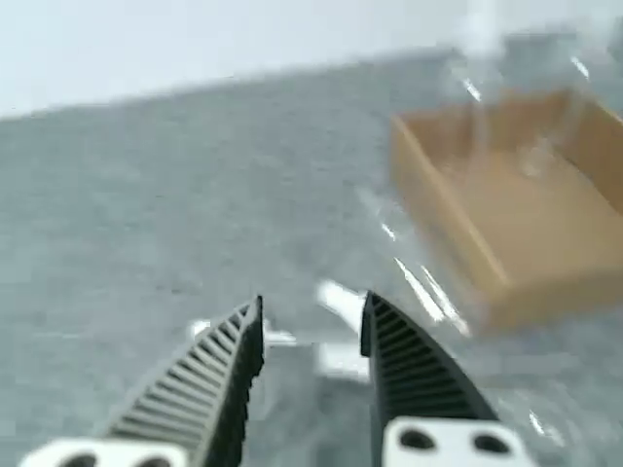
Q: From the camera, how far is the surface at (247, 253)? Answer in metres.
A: 0.267 metres
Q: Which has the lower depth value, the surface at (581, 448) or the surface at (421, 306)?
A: The surface at (581, 448)
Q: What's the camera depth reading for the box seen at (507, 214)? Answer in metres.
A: 0.307 metres
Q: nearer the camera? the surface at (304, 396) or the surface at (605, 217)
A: The surface at (304, 396)
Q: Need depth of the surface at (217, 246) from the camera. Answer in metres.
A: 0.270 metres
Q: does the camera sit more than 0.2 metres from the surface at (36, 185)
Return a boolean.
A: True
